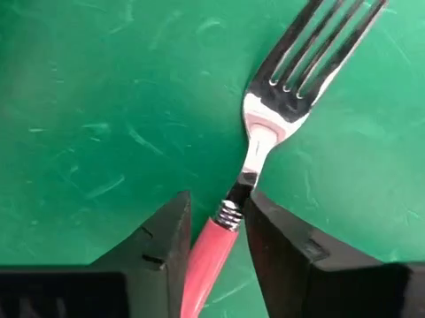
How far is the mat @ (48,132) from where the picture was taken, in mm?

Its depth is about 101 mm.

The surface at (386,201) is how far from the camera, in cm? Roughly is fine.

Around 13 cm.

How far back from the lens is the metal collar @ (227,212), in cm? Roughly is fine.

The depth is 11 cm.

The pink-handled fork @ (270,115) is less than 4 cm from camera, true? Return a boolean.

False

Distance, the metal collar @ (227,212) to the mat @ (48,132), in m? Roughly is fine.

Best guess: 0.07 m.

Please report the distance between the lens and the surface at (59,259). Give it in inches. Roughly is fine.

Looks like 4 in.

